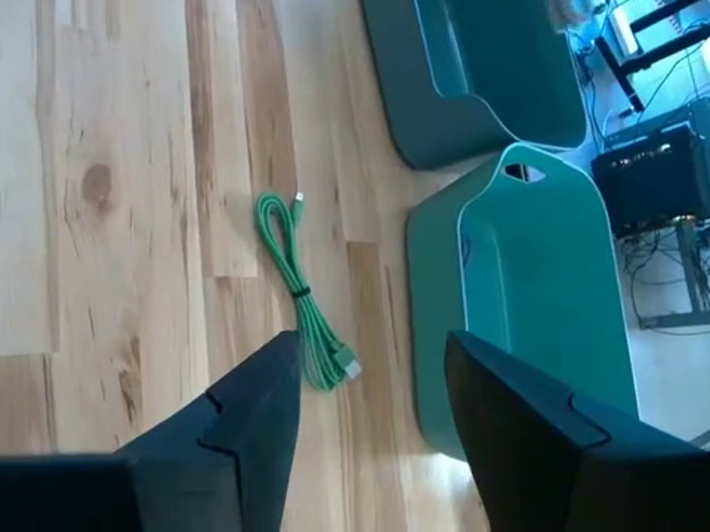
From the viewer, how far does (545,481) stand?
67mm

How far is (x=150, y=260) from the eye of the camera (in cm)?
31.0

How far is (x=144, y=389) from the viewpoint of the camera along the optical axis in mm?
294

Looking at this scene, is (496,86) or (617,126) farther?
(617,126)

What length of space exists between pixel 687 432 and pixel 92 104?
3.421 metres

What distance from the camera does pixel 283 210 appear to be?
0.373 metres

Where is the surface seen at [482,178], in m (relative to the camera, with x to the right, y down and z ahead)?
(0.101, -0.070, 0.386)

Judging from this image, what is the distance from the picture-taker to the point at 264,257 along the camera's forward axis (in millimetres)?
367

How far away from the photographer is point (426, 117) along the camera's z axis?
43.6cm

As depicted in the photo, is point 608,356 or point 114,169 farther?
point 608,356

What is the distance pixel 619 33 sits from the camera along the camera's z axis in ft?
9.968

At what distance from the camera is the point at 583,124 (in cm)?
49.9

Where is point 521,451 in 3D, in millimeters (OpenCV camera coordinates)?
(25, 28, 73)

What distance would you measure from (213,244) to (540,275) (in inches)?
13.96

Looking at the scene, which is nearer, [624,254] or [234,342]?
[234,342]

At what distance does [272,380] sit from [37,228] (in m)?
0.263

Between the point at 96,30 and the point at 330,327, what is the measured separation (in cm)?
27.0

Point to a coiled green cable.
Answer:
(308,314)
